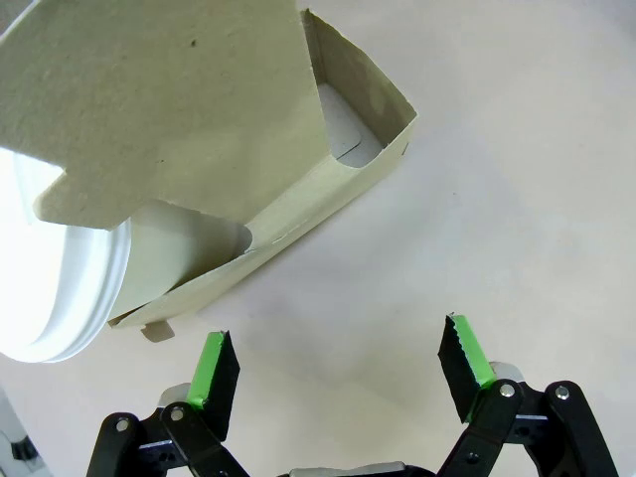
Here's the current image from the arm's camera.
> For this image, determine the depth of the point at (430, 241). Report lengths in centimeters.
Approximately 23cm.
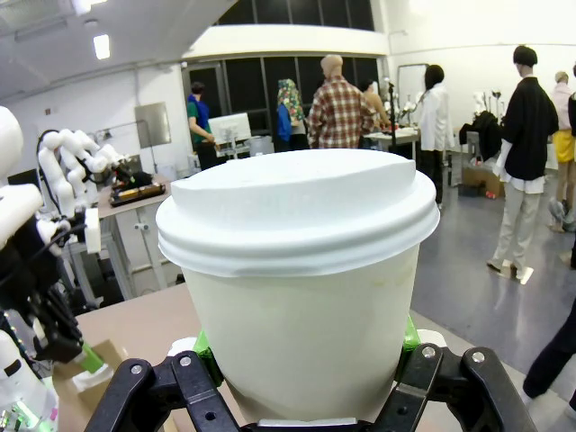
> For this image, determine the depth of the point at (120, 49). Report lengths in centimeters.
Approximately 386cm.
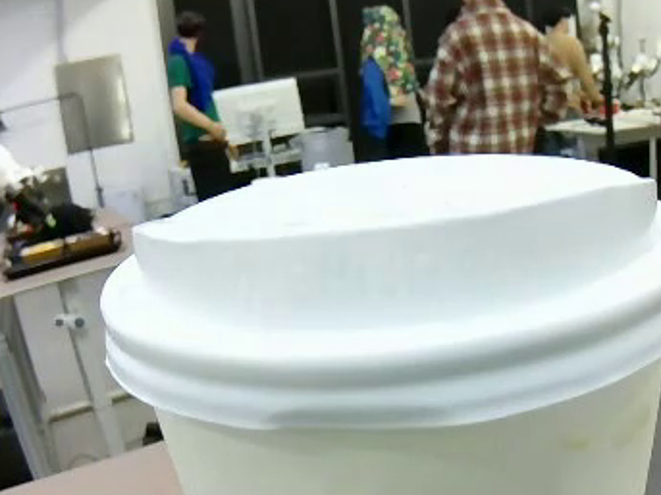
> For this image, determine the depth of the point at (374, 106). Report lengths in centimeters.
Approximately 454cm.
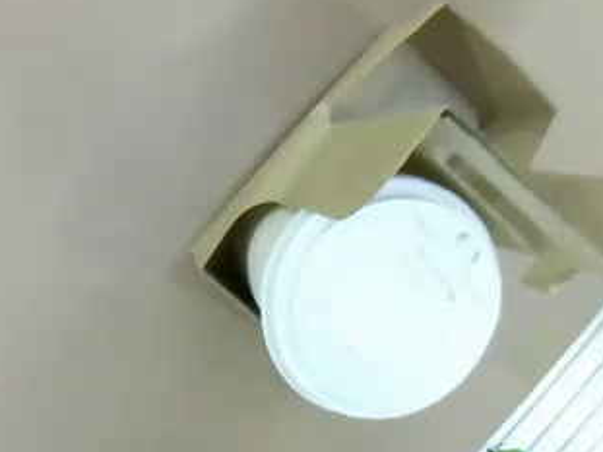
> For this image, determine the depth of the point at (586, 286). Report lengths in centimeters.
Approximately 46cm.
